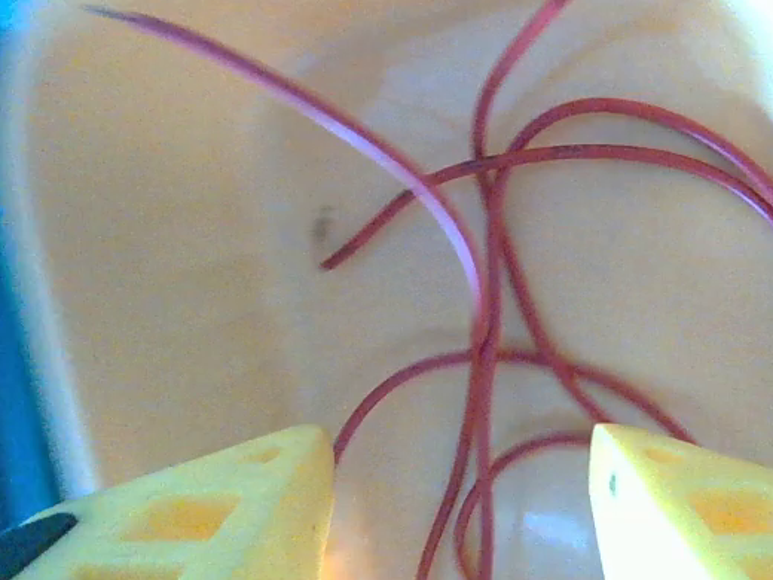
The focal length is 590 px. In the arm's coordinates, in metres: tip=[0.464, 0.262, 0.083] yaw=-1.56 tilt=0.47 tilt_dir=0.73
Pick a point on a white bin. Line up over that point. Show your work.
White bin: pixel (176, 204)
Spot straight below the gripper: (534, 348)
Offset right in the image ≈ -0.080 m
Offset up in the image ≈ 0.038 m
Image right, in the arm's axes = (cos(yaw), sin(yaw)) = (cos(-1.56), sin(-1.56)) = (0.011, -1.000)
Image up, in the arm's axes = (-sin(yaw), cos(yaw)) = (1.000, 0.011)
Move = offset right * image right + offset up * image up = -0.080 * (0.011, -1.000) + 0.038 * (1.000, 0.011) = (0.037, 0.080) m
Target = tip + move = (0.464, 0.262) + (0.037, 0.080) = (0.501, 0.342) m
Length of the move = sqrt(0.037^2 + 0.080^2) = 0.088 m
Lined up before the move (within 0.02 m)? 0.088 >= 0.02, so no
